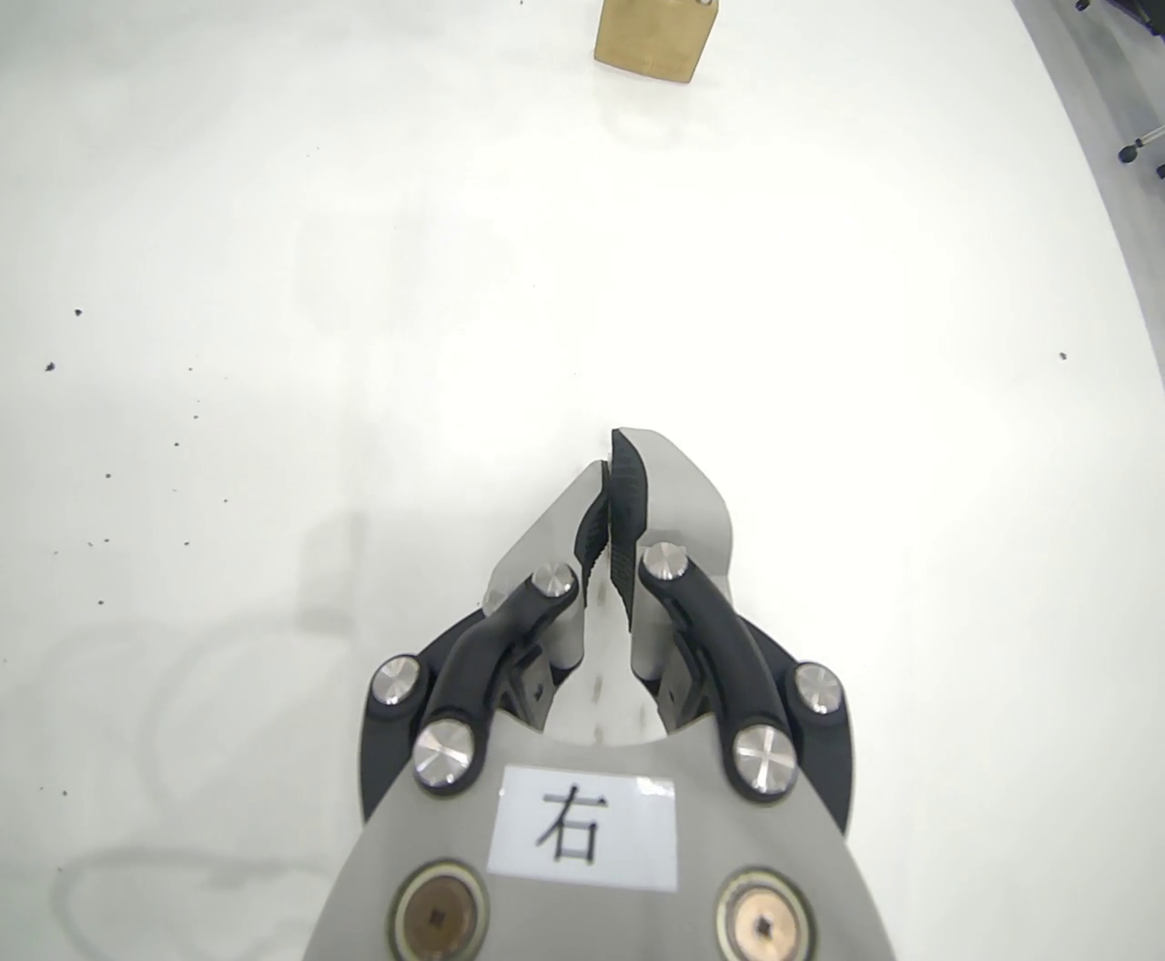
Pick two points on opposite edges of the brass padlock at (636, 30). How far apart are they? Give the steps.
Physical size ~ 4.4 cm
Edge pixels: (598, 24), (705, 43)
Size in the image = sqrt((705 - 598)**2 + (43 - 24)**2) = 109 px
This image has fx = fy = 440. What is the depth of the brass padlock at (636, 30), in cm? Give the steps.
Distance from the camera = focal length * physical size / size in the image = 440 * 4.4 / 109 = 17.8 cm
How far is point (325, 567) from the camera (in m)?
0.129
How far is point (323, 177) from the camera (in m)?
0.152
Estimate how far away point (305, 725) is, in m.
0.121
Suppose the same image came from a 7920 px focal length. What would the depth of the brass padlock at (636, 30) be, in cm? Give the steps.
Distance from the camera = focal length * physical size / size in the image = 7920 * 4.4 / 109 = 319.7 cm
